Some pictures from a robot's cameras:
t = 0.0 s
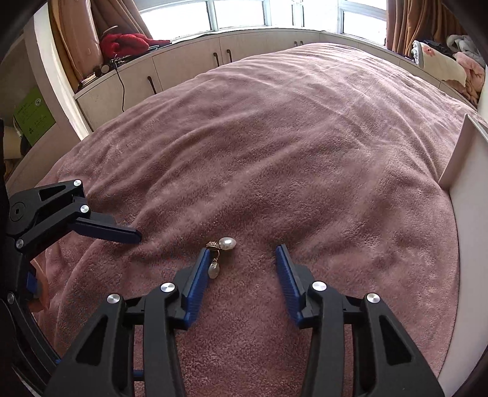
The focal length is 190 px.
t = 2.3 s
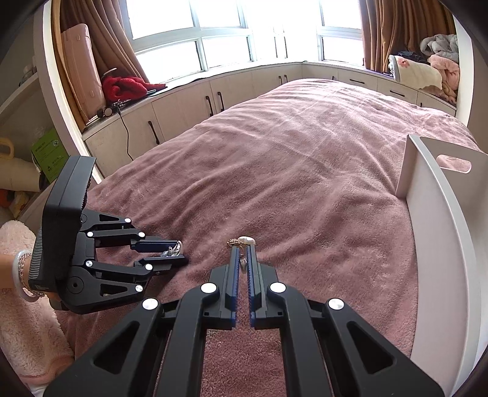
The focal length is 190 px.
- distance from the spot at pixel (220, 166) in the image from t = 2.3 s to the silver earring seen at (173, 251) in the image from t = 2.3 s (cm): 15.7
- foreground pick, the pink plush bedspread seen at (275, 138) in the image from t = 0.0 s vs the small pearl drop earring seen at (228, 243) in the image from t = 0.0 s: small pearl drop earring
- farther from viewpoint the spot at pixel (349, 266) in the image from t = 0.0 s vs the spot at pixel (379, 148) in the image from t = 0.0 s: spot at pixel (379, 148) in the image from t = 0.0 s
